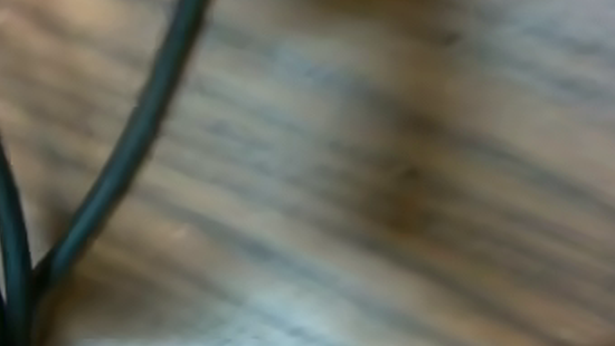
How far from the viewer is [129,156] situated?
0.097 metres

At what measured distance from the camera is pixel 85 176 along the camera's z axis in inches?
3.91

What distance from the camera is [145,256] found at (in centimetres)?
10.1

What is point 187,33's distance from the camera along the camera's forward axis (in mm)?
91

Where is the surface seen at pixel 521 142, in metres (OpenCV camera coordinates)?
(0.031, -0.004, 0.088)

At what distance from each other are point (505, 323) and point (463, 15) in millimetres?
48

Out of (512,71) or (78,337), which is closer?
(512,71)

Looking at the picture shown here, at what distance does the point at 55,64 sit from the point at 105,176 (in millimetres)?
20

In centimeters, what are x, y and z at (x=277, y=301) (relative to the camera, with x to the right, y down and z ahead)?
(-0.5, 2.2, 10.0)

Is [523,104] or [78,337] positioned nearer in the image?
[523,104]

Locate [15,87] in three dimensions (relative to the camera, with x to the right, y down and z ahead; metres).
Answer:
(-0.050, -0.015, 0.097)

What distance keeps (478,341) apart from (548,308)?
1.2 centimetres

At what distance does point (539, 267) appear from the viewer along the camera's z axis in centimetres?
9.2

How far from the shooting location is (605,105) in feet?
0.281

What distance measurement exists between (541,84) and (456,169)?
0.055ft

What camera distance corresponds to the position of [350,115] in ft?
0.298

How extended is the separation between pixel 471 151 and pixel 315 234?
0.090 ft

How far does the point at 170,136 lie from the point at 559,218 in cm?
6.2

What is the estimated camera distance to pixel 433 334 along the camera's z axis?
97 mm

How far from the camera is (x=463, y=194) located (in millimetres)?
91
